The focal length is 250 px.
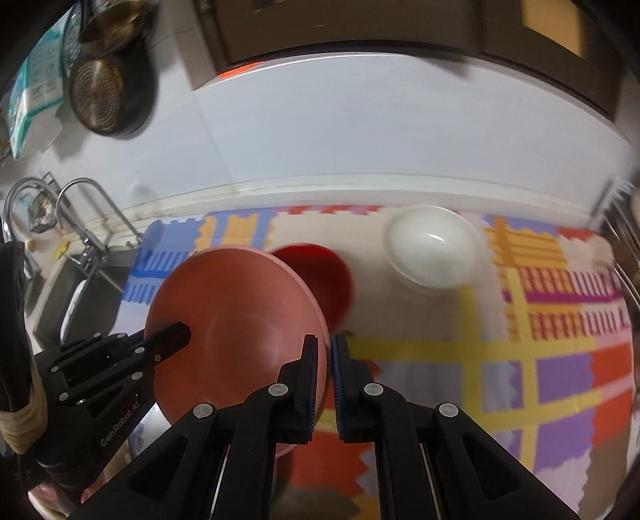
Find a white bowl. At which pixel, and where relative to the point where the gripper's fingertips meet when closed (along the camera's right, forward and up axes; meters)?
[434, 250], offset (0.153, 0.187, 0.071)

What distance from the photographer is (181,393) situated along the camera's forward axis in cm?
12.9

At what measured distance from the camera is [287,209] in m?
0.40

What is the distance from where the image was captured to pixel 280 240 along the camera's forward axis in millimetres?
372

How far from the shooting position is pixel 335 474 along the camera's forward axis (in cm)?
19.0

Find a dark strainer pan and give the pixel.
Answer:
[108,96]

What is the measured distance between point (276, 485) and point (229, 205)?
436 mm

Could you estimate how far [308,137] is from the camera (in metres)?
0.31

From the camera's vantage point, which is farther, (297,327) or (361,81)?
(361,81)

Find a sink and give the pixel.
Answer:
(103, 308)

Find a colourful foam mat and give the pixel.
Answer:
(540, 348)

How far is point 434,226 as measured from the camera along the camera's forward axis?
307 mm

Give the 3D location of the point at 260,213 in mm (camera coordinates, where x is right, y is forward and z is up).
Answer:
(-108, 406, 107)

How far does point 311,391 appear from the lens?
7.8cm

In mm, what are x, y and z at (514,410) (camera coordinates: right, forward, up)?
(218, 186, -154)

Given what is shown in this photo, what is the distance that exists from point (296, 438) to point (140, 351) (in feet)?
0.36

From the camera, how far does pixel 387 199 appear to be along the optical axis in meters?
0.36

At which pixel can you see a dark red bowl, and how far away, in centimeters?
(328, 276), 27.8 centimeters

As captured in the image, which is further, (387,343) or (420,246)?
(420,246)

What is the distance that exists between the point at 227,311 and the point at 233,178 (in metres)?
0.31

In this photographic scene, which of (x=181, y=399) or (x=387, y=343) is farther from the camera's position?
(x=387, y=343)

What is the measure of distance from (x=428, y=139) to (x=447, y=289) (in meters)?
0.20
